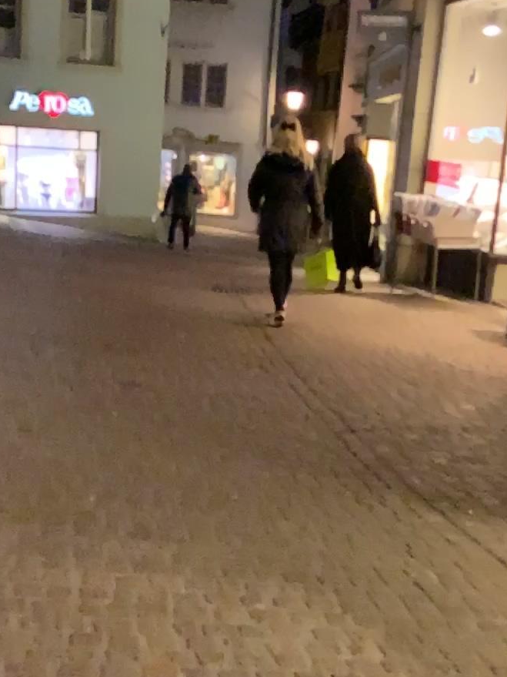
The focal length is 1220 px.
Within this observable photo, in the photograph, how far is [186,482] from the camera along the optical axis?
465 cm

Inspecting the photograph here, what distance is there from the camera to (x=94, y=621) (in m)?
3.27

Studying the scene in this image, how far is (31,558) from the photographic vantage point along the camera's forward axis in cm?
367

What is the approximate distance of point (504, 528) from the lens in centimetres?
448

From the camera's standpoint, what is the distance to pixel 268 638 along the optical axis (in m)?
3.29
